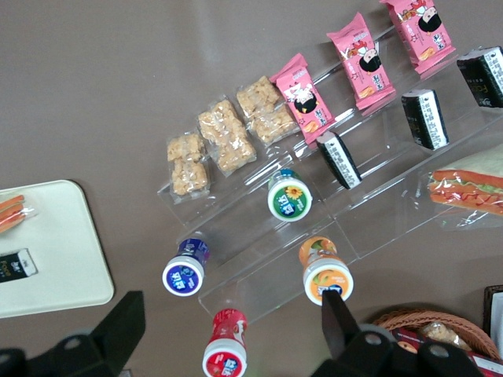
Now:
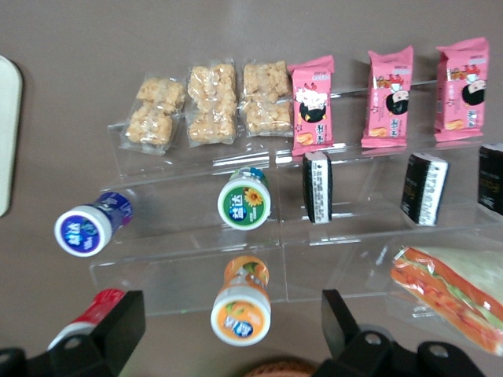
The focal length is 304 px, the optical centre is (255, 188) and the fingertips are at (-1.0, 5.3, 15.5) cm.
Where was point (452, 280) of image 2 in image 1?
[479, 180]
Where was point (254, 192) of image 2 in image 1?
[292, 188]
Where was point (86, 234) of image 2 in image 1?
[186, 277]
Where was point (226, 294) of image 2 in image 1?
[309, 271]
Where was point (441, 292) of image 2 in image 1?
[476, 194]
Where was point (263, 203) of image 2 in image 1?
[303, 193]
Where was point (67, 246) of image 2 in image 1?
[178, 291]
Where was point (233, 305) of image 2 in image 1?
[317, 276]
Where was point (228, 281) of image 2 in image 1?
[306, 262]
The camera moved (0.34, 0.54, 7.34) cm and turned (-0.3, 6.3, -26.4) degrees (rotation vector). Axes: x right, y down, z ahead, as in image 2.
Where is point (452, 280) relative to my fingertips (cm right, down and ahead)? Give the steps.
Match in image 1: (479, 180)
Lens distortion: small
Without the rotation = (479, 180) rotated by (0.3, -6.3, 26.4) degrees = (414, 265)
Parallax in x = 414 - 452 = -38 px
Pixels from centre = 414 - 255 = 159 px
Depth = (focal length * move right - pixels from centre * move ahead) / parallax = (304 * 0.34 - 159 * 7.34) / (-38) = (103.36 - 1167.06) / (-38) = -1063.7 / (-38) = 28.0 cm
Right of the camera ~ 18.4 cm
Down from the camera ~ 8.6 cm
From the fingertips = (right, down, depth) - fingertips = (18.4, 8.6, 28.0) - (-1.0, 5.3, 15.5) = (19.4, 3.3, 12.5) cm
Between the fingers? no
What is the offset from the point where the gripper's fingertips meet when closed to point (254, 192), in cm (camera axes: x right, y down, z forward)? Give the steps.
Match in image 1: (292, 188)
Lens distortion: small
Without the rotation = (292, 188) rotated by (0.3, -6.3, 26.4) degrees = (256, 195)
Parallax in y = 195 - 192 = 3 px, too small to triangulate
Depth ~ 31.4 cm
Right of the camera = (x - centre x) * depth / focal length = (254 - 255) * 31.4 / 304 = -0.1 cm
Down from the camera = (y - centre y) * depth / focal length = (192 - 188) * 31.4 / 304 = 0.4 cm
From the fingertips = (right, down, depth) - fingertips = (-0.1, 0.4, 31.4) - (-1.0, 5.3, 15.5) = (0.9, -4.9, 15.9) cm
Between the fingers? no
